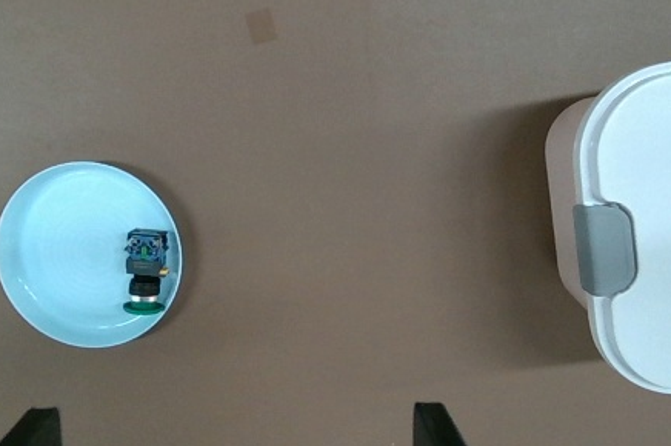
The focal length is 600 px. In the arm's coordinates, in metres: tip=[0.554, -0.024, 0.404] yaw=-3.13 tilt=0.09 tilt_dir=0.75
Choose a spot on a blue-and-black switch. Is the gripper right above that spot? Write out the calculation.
Blue-and-black switch: at (146, 271)
Where the gripper would land: (297, 191)
Gap right in the image ≈ -0.142 m
Gap up in the image ≈ -0.070 m
Image right, in the arm's axes = (cos(yaw), sin(yaw)) = (cos(-3.13), sin(-3.13)) = (-1.000, -0.012)
Image up, in the arm's axes = (-sin(yaw), cos(yaw)) = (0.012, -1.000)
Move = gap right * image right + gap up * image up = -0.142 * (-1.000, -0.012) + (-0.070) * (0.012, -1.000) = (0.141, 0.072) m
Target = tip + move = (0.554, -0.024) + (0.141, 0.072) = (0.695, 0.048) m
Length of the move = sqrt(0.141^2 + 0.072^2) = 0.158 m
Lined up (within 0.02 m)? 0.158 >= 0.02, so no
